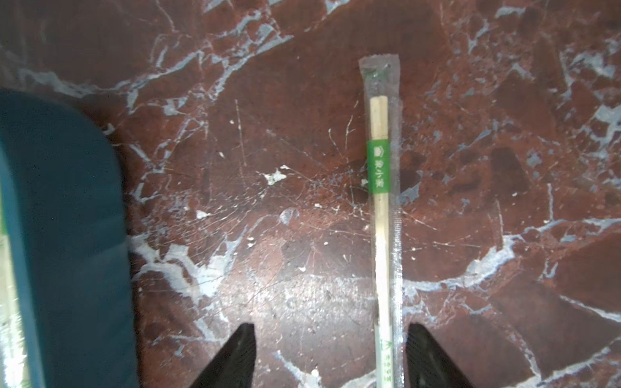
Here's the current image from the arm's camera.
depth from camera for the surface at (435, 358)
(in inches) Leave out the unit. 2.9
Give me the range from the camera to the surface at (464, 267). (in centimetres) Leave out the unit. 15.2
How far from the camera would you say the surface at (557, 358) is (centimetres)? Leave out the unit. 15.5
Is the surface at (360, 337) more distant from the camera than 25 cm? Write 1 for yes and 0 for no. 0
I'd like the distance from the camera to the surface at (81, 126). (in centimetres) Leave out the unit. 14.2
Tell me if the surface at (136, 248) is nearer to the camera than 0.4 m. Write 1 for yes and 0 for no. 1
